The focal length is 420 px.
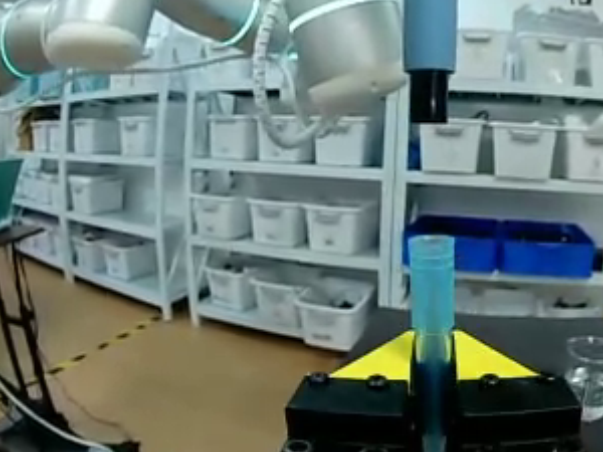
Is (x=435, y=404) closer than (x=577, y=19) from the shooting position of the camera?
Yes

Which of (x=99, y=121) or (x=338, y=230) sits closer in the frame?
(x=338, y=230)

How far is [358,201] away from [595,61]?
1403 millimetres

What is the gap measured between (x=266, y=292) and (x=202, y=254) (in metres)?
0.630

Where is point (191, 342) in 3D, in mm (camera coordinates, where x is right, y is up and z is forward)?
(-643, -642, 2275)

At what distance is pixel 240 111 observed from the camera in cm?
269.8

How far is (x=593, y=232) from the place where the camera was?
192.6cm

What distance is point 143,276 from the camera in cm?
291.7

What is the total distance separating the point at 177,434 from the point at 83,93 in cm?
248.8

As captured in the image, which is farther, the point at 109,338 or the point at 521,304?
the point at 109,338

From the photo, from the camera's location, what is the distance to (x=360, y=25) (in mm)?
314

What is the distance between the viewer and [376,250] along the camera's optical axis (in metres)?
2.121

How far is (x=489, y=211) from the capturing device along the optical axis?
7.161ft

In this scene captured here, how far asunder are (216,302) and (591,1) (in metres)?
2.849

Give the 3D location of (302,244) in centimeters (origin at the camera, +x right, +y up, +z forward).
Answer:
(0.4, -9.2, 221.1)

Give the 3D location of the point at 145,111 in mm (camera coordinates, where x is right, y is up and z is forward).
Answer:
(-1263, 826, 3088)

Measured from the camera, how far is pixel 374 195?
7.778ft

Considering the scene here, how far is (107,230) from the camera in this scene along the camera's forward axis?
3.226 meters

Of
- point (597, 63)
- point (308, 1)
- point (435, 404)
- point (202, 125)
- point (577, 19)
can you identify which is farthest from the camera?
point (202, 125)

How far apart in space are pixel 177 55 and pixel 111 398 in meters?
1.864

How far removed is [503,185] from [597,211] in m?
0.811

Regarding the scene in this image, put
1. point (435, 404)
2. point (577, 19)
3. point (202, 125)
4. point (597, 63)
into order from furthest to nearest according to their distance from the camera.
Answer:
point (202, 125) > point (577, 19) > point (597, 63) > point (435, 404)

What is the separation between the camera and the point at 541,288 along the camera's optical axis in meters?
1.977
